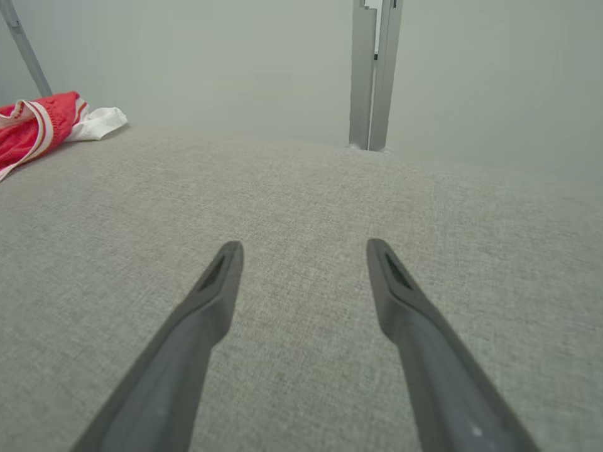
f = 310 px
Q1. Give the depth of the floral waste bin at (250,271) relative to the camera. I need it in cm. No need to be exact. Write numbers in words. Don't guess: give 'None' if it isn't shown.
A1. None

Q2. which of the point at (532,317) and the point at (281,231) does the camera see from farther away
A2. the point at (281,231)

